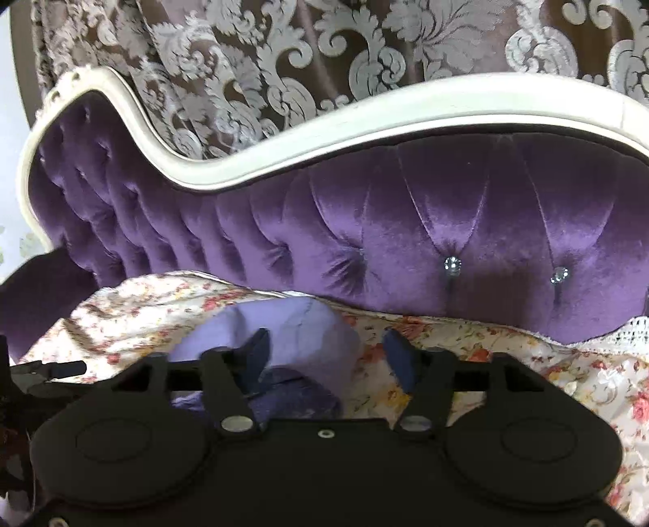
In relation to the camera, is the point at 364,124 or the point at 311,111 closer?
the point at 364,124

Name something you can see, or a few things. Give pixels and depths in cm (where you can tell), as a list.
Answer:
- floral cloth (527, 353): 20.3 cm
- lilac garment (300, 328)
- patterned curtain (284, 49): 23.4 cm

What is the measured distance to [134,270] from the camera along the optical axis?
574mm

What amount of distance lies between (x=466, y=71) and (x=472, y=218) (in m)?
0.125

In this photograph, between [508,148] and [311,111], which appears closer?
[508,148]

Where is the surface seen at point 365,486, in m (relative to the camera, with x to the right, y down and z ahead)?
(0.006, 0.037, 0.041)

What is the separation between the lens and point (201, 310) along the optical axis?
38.4 cm

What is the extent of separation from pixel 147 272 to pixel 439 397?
0.650 metres

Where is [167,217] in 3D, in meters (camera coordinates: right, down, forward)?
(-0.285, -0.086, 0.475)

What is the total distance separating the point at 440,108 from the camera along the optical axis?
0.205 meters

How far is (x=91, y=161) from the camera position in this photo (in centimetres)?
46.6

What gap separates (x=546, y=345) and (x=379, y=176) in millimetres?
206

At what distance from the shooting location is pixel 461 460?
43 millimetres

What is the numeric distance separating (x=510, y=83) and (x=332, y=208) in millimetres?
192

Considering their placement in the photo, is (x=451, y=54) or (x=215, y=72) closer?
(x=451, y=54)

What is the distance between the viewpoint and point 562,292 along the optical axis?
0.192m

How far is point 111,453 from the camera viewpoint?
0.126 feet

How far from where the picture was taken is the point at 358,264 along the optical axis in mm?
295
